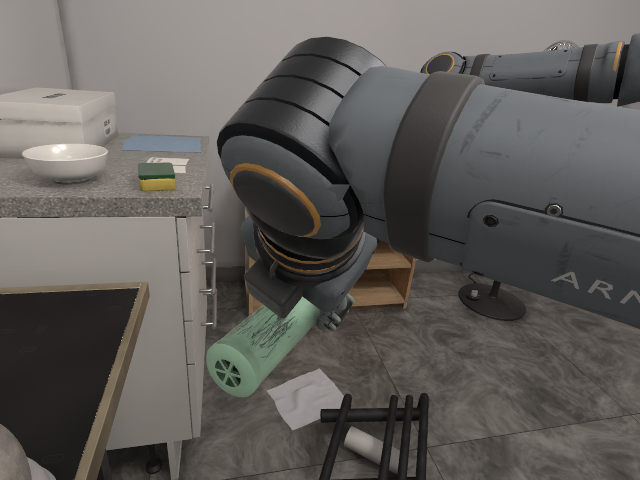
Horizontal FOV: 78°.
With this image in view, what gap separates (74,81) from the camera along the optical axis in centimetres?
148.6

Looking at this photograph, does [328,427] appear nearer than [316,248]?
No

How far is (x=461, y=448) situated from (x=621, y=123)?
135.0 centimetres

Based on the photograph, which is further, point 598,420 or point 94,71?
point 94,71

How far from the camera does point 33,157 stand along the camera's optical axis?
74.7 cm

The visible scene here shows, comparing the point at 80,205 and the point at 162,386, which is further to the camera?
the point at 162,386

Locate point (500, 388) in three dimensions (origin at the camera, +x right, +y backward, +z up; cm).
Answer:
(67.3, -146.2, -55.3)

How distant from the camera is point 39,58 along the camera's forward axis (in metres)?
1.231

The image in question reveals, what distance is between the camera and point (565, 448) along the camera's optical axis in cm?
124.6

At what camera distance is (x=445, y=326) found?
1.787 m

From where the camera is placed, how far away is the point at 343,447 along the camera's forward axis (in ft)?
3.885

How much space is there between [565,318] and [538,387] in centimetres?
61.3

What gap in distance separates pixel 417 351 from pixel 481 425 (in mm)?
375

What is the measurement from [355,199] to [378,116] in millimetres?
31

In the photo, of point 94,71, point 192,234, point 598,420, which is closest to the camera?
point 192,234

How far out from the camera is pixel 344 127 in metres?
0.127

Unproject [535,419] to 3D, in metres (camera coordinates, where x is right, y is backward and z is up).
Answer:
(0.737, -1.342, -0.614)

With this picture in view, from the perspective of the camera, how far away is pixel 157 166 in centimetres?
79.2

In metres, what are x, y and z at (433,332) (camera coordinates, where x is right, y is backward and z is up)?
(0.503, -1.739, -0.410)

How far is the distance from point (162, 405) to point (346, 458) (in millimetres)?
560

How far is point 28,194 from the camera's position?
2.241 ft

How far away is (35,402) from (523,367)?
1.669 m

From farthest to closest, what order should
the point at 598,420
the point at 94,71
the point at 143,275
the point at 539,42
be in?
the point at 539,42 → the point at 94,71 → the point at 598,420 → the point at 143,275
